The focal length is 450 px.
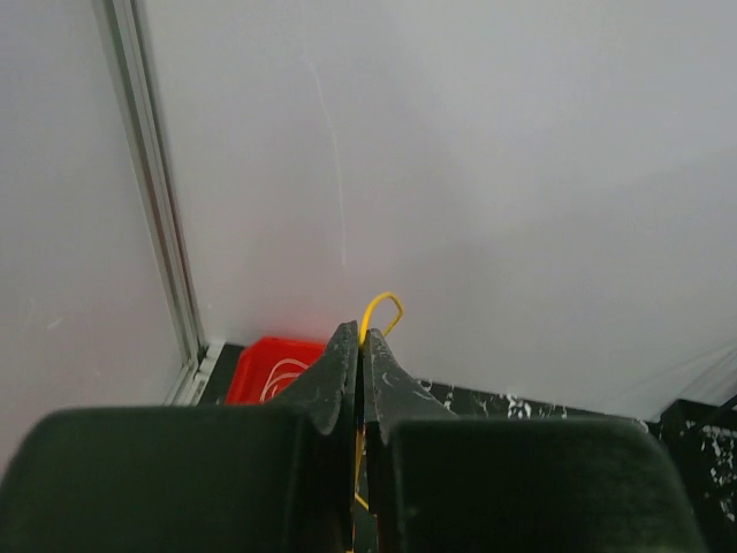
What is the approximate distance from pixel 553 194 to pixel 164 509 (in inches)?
20.67

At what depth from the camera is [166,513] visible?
0.105ft

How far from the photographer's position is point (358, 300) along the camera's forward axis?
2.137 ft

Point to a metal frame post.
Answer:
[156,207]

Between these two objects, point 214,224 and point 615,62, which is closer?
point 615,62

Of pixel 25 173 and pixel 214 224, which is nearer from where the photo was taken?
pixel 25 173

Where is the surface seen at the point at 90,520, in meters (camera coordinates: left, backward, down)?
(0.018, -0.029, 0.016)

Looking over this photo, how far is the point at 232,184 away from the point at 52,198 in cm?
19.2

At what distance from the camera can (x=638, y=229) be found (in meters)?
0.52

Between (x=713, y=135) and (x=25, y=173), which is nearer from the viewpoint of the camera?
(x=25, y=173)

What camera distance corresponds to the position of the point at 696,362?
658 mm

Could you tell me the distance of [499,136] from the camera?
458 millimetres

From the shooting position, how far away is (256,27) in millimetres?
416

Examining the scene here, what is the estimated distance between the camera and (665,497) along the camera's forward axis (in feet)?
0.10

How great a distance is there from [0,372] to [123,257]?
0.603 ft

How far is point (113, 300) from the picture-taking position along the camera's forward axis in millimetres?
518

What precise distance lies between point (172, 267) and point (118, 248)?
117 millimetres

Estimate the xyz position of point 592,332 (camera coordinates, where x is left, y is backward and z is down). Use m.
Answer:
(-0.318, -0.640, 0.074)
